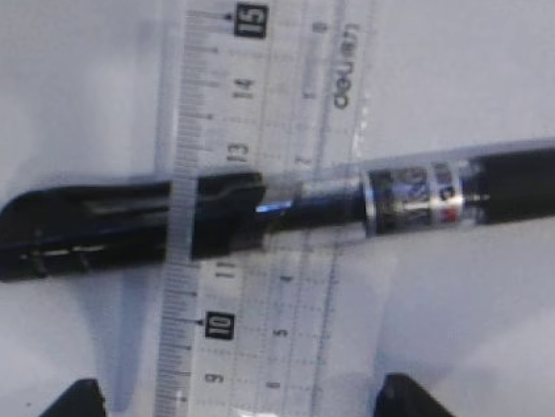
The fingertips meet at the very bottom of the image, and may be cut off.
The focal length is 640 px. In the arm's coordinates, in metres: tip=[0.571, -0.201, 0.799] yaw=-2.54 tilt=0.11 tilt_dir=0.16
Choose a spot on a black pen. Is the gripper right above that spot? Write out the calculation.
Black pen: pixel (63, 229)
Spot straight below the gripper: (234, 395)
Gap right in the image ≈ -0.030 m
Gap up in the image ≈ 0.033 m
Image right, in the arm's axes = (cos(yaw), sin(yaw)) = (cos(-2.54), sin(-2.54)) = (-0.824, -0.566)
Image up, in the arm's axes = (-sin(yaw), cos(yaw)) = (0.566, -0.824)
Move = gap right * image right + gap up * image up = -0.030 * (-0.824, -0.566) + 0.033 * (0.566, -0.824) = (0.043, -0.010) m
New position = tip + move = (0.571, -0.201) + (0.043, -0.010) = (0.614, -0.211) m
Distance to move = sqrt(0.043^2 + (-0.010)^2) = 0.044 m
Lined up (within 0.02 m)? 0.044 >= 0.02, so no
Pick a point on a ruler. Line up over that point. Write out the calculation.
Ruler: pixel (266, 61)
Spot straight below the gripper: (234, 395)
Gap right in the image ≈ 0.004 m
Gap up in the image ≈ 0.060 m
Image right, in the arm's axes = (cos(yaw), sin(yaw)) = (cos(-2.54), sin(-2.54)) = (-0.824, -0.566)
Image up, in the arm's axes = (-sin(yaw), cos(yaw)) = (0.566, -0.824)
Move = gap right * image right + gap up * image up = 0.004 * (-0.824, -0.566) + 0.060 * (0.566, -0.824) = (0.031, -0.052) m
New position = tip + move = (0.571, -0.201) + (0.031, -0.052) = (0.602, -0.253) m
Distance to move = sqrt(0.031^2 + (-0.052)^2) = 0.061 m
Lined up to begin with (within 0.02 m)? 0.061 >= 0.02, so no
